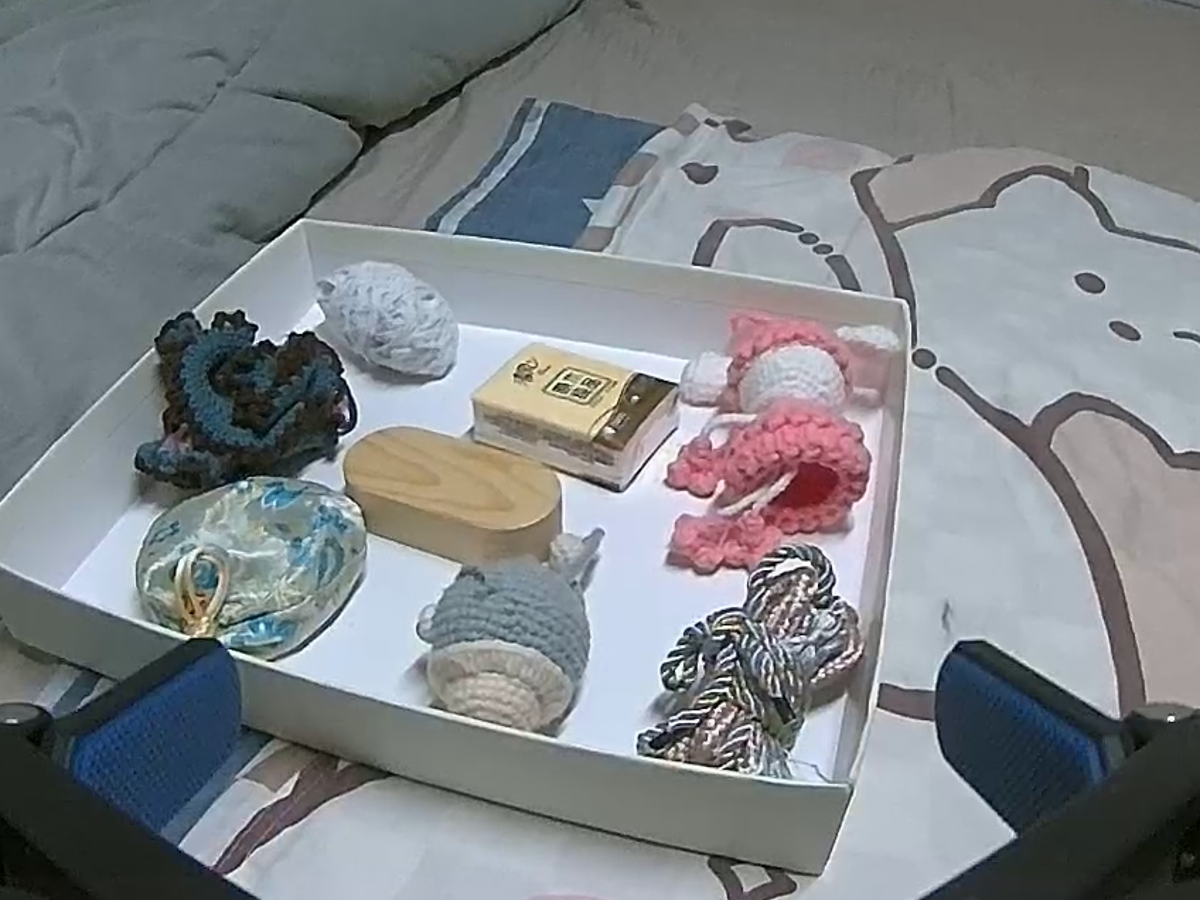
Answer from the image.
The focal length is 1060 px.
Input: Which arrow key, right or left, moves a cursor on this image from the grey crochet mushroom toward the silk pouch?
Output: Left
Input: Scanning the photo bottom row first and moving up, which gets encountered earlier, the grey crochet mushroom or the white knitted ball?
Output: The grey crochet mushroom
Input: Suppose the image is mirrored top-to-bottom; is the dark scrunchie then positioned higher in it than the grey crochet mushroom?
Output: No
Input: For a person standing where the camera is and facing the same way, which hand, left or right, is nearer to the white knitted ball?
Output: Left
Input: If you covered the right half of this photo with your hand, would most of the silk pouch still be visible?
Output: Yes
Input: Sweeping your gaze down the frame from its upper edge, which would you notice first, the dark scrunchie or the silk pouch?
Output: The dark scrunchie
